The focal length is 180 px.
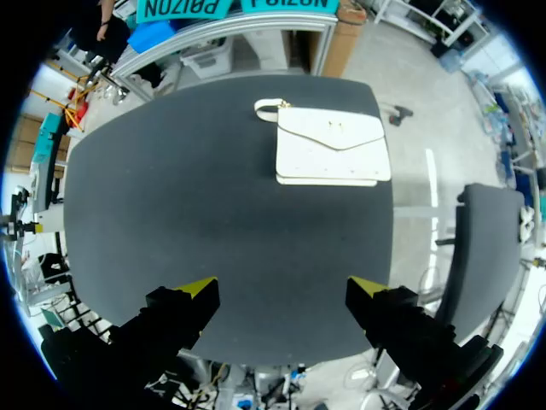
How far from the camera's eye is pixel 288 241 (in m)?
0.331

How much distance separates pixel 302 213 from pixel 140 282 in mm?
436

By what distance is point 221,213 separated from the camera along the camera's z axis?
1.084ft

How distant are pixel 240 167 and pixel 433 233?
1.465m

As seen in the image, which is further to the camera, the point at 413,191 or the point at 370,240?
the point at 413,191

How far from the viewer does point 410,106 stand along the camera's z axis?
974 millimetres

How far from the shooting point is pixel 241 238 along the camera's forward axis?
0.331 metres

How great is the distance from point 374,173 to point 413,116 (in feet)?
4.263

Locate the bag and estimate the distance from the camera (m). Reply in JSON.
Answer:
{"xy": [332, 147], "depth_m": 0.264}

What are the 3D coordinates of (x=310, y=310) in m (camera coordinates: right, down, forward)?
(0.057, 0.202, 0.331)

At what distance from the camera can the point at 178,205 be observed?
0.330 m

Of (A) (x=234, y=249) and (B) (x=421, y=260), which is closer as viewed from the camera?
(A) (x=234, y=249)

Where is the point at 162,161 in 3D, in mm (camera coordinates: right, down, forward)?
(-268, -113, 330)

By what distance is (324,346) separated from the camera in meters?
0.330

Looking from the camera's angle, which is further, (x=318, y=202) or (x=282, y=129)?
(x=318, y=202)

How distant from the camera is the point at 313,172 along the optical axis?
0.871ft

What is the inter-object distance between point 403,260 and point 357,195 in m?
1.070

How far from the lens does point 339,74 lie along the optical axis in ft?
2.520
